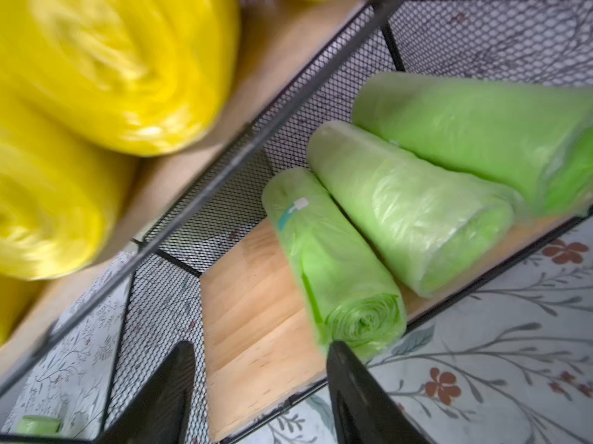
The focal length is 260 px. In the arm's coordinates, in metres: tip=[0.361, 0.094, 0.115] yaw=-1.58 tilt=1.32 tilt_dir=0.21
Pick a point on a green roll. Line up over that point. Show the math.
Green roll: at (352, 298)
Going straight down, the gripper lands at: (374, 403)
Error right in the picture ≈ 0.026 m, ignoring height (the point only appears left of the landing spot because of the viewpoint)
Error up in the picture ≈ 0.027 m
Picture right, in the arm's axes = (cos(yaw), sin(yaw)) = (cos(-1.58), sin(-1.58)) = (-0.009, -1.000)
Picture up, in the arm's axes = (-sin(yaw), cos(yaw)) = (1.000, -0.009)
Move = error right × picture right + error up × picture up = 0.026 × (-0.009, -1.000) + 0.027 × (1.000, -0.009) = (0.027, -0.026) m
New position = tip + move = (0.361, 0.094) + (0.027, -0.026) = (0.388, 0.068) m
Distance to move = √(0.027² + (-0.026)²) = 0.037 m
Lined up to begin with (within 0.02 m)? 0.037 ≥ 0.02, so no
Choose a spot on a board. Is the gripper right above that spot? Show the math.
Board: at (264, 357)
Going straight down, the gripper lands at: (374, 403)
Error right in the picture ≈ -0.069 m
Error up in the picture ≈ 0.031 m
Picture right, in the arm's axes = (cos(yaw), sin(yaw)) = (cos(-1.58), sin(-1.58)) = (-0.009, -1.000)
Picture up, in the arm's axes = (-sin(yaw), cos(yaw)) = (1.000, -0.009)
Move = error right × picture right + error up × picture up = -0.069 × (-0.009, -1.000) + 0.031 × (1.000, -0.009) = (0.032, 0.069) m
New position = tip + move = (0.361, 0.094) + (0.032, 0.069) = (0.393, 0.163) m
Distance to move = √(0.032² + 0.069²) = 0.076 m
Lined up (within 0.02 m)? 0.076 ≥ 0.02, so no
